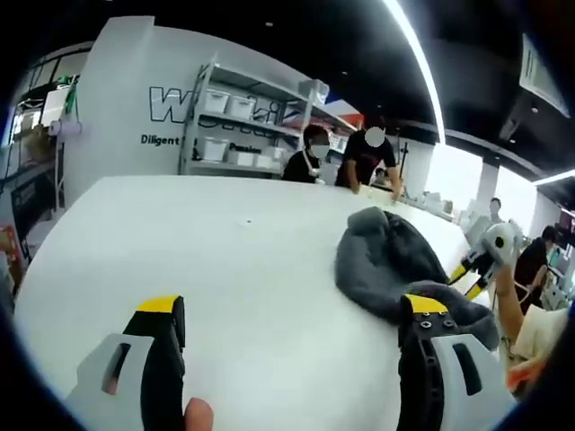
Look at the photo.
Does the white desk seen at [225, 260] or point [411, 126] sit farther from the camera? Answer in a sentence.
Point [411, 126] is the more distant one.
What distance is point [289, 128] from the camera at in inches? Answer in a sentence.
That's 119.4 inches.
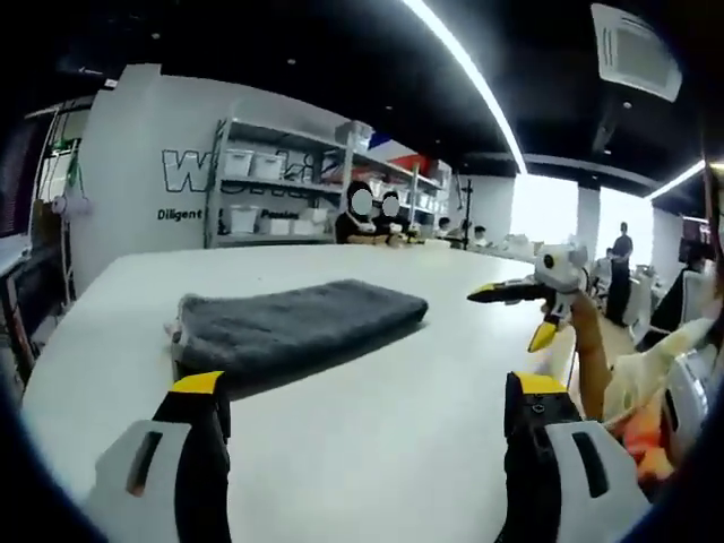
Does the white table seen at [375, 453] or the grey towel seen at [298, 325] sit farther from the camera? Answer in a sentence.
The grey towel is the more distant one.
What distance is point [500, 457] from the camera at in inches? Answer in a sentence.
That's 4.8 inches.
